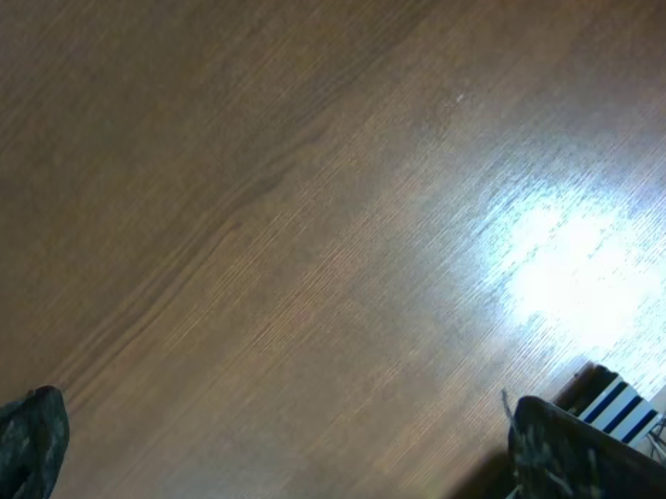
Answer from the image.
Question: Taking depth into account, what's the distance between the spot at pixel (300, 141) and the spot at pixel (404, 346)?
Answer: 193 mm

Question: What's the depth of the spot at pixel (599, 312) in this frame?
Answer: 425 mm

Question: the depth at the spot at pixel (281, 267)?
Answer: 374 mm

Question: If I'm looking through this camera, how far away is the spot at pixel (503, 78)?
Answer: 384 mm

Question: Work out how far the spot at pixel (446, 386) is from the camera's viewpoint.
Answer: 411 mm

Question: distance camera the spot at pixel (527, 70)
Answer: 386 mm

